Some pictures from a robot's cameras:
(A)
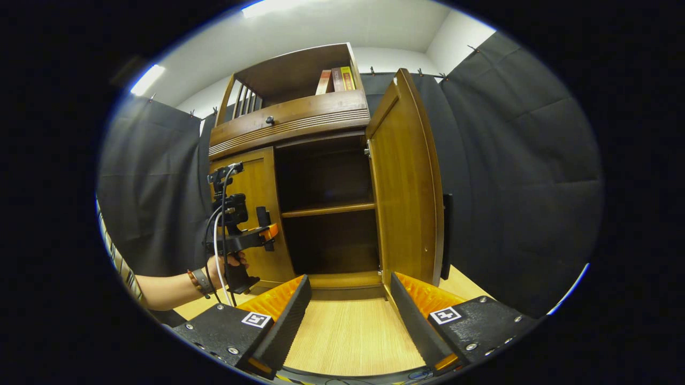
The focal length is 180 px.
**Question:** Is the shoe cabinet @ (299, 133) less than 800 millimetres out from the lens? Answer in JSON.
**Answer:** {"answer": true}

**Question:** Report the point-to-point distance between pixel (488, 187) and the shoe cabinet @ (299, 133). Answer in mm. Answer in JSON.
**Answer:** {"answer_mm": 1062}

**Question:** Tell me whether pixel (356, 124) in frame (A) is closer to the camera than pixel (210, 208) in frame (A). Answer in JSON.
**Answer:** {"answer": true}

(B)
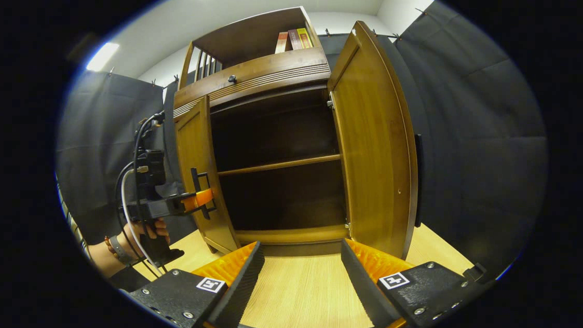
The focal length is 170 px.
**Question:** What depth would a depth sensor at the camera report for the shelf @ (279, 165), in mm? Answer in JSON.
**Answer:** {"answer_mm": 454}

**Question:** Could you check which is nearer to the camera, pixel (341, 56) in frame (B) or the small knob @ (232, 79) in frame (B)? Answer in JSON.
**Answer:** {"answer": "pixel (341, 56) in frame (B)"}

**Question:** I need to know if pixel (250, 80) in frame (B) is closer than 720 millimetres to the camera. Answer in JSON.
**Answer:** {"answer": true}

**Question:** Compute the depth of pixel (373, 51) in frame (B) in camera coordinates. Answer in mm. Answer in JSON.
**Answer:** {"answer_mm": 123}

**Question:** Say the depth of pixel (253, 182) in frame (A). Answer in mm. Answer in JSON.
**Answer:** {"answer_mm": 472}

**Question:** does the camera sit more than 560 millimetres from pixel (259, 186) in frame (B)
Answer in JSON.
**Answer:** {"answer": true}

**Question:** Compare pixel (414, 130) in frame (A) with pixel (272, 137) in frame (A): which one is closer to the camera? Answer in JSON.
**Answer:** {"answer": "pixel (414, 130) in frame (A)"}

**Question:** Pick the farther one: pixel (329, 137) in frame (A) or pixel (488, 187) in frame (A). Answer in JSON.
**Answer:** {"answer": "pixel (488, 187) in frame (A)"}

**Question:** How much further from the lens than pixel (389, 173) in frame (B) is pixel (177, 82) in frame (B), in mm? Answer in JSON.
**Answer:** {"answer_mm": 952}

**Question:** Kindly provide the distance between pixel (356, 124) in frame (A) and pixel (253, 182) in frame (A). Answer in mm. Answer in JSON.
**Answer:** {"answer_mm": 358}

